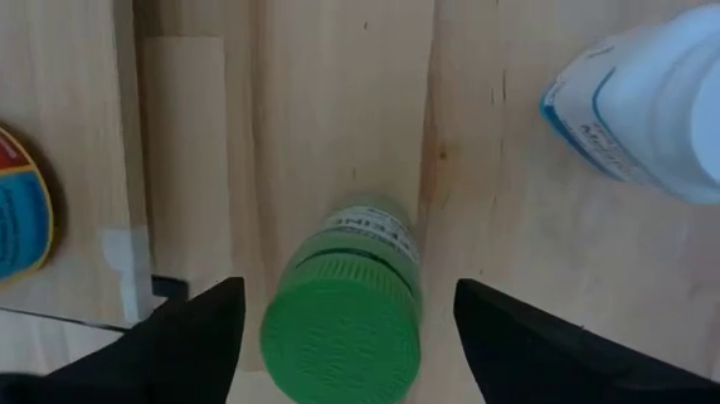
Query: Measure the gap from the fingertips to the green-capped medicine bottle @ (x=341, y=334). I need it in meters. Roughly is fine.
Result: Roughly 0.01 meters.
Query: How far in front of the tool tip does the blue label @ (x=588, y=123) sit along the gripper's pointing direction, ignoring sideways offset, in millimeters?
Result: About 37 millimeters.
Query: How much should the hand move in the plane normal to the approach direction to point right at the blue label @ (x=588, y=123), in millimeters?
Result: It's 75 millimeters to the right and 43 millimeters up in the gripper's frame.
